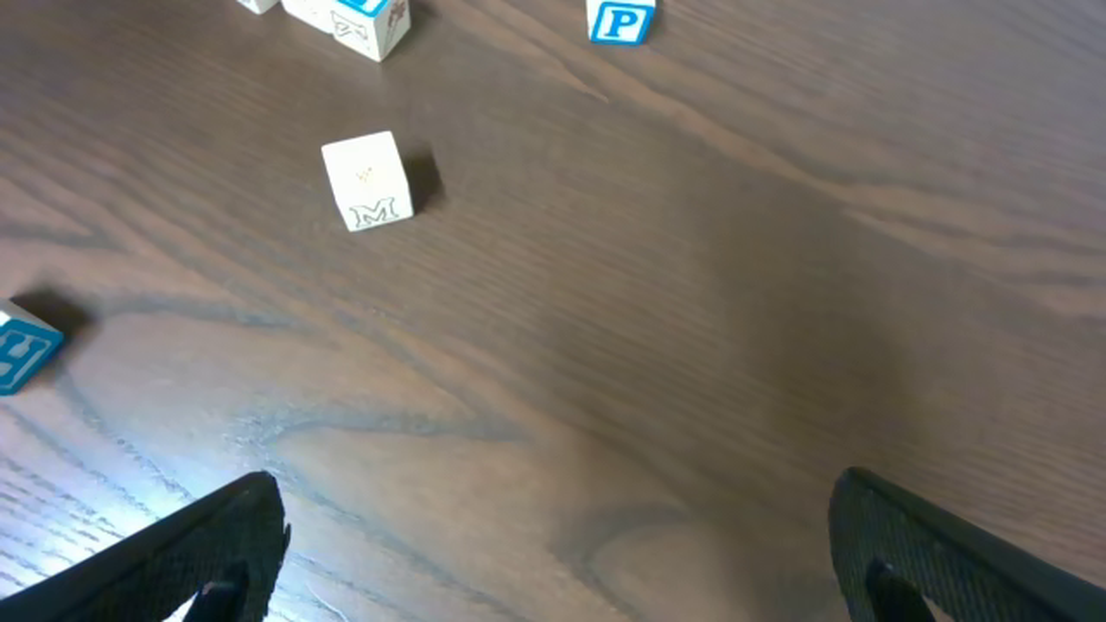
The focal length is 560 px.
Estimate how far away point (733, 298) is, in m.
0.278
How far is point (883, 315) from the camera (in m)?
0.288
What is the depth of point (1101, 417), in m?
0.289
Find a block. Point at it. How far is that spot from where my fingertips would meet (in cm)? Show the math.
Where the fingertips would meet: at (546, 514), depth ~ 9.5 cm
Block: at (363, 161), depth ~ 23.9 cm
Ahead = object depth - fingertip depth = 23.9 - 9.5 = 14.4 cm
Right of the fingertips ~ -7.8 cm
Down from the fingertips ~ -9.8 cm
Total distance = sqrt(ahead**2 + right**2 + down**2) = sqrt(14.4**2 + (-7.8)**2 + (-9.8)**2) = 19.1 cm
